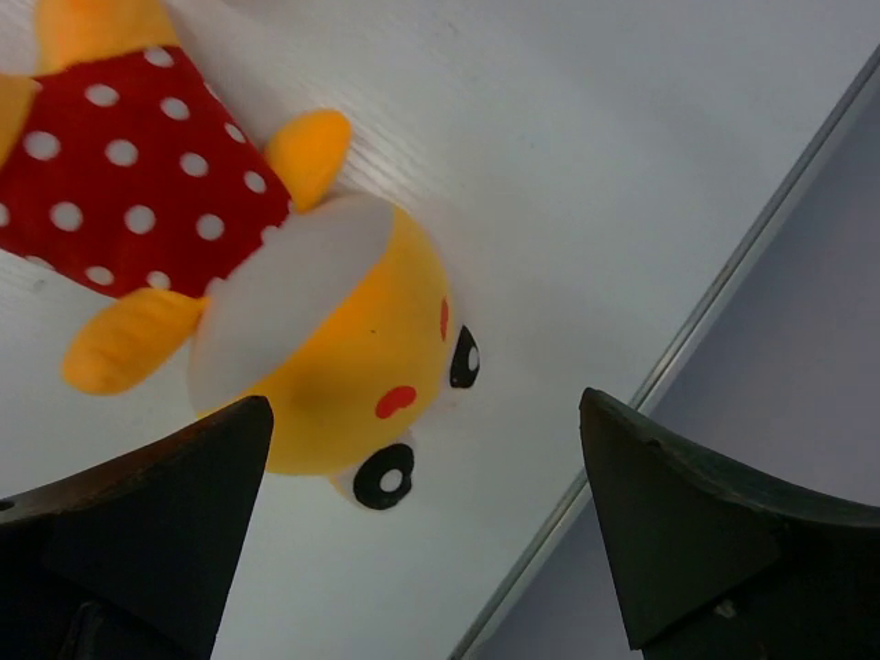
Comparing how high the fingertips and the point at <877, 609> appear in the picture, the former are higher.
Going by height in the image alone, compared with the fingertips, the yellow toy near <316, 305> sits higher.
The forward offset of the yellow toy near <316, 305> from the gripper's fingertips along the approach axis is 0.032m.
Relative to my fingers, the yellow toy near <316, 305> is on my left.
